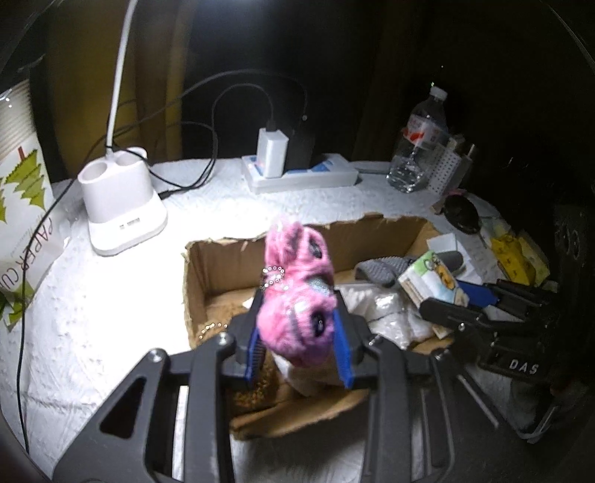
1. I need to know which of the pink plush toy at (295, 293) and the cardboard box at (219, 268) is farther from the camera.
cardboard box
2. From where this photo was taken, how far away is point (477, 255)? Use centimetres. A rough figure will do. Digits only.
34
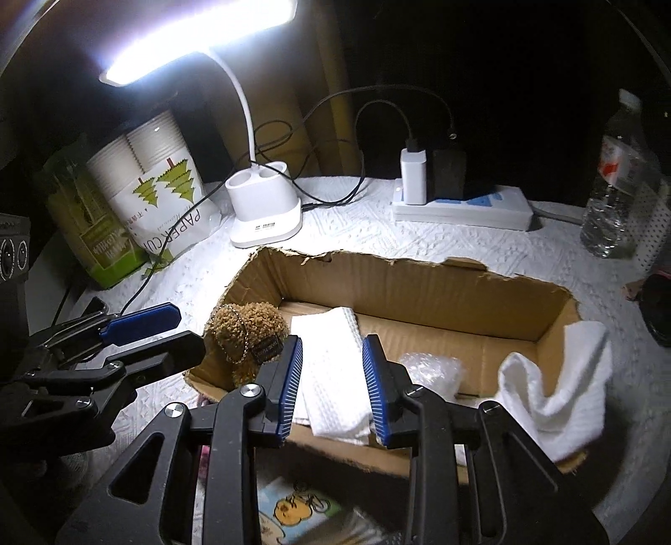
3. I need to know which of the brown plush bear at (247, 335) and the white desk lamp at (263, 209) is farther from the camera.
white desk lamp
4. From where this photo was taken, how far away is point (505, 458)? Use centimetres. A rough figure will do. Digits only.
4
